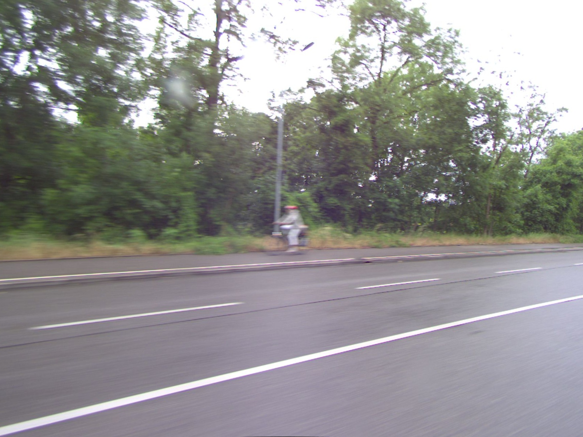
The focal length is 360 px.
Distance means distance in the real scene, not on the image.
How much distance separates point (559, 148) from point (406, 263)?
27.9 meters

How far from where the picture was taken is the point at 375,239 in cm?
1764

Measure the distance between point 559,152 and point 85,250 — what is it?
3680 cm

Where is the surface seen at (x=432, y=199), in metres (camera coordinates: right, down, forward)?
(9.15, -1.18, 23.39)

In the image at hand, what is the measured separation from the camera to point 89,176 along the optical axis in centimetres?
1261

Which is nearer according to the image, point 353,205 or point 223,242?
point 223,242

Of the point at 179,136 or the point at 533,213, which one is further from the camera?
the point at 533,213

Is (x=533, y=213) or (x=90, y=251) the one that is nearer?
(x=90, y=251)

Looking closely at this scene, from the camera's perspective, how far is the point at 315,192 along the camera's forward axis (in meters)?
20.2

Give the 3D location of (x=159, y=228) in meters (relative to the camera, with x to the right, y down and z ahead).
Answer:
(-5.19, 0.37, 14.06)

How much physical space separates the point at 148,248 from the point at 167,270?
10.4 ft

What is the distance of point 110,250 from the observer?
36.9ft

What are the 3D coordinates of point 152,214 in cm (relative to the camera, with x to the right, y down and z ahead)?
(-550, -16, 1413)

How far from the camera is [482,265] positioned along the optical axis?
12370 mm

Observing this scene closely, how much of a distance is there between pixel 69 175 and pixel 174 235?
453 centimetres

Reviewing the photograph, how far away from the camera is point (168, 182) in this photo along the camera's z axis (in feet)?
46.7

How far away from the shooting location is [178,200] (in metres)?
14.2

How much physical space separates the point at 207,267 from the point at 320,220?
35.3 ft

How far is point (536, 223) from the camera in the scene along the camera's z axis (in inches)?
1187

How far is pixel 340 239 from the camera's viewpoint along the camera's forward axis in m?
16.6

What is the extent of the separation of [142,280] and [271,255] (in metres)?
4.89

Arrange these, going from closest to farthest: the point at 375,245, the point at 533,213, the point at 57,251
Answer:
the point at 57,251
the point at 375,245
the point at 533,213

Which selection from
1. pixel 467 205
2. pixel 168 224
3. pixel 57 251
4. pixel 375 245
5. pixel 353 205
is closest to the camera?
pixel 57 251
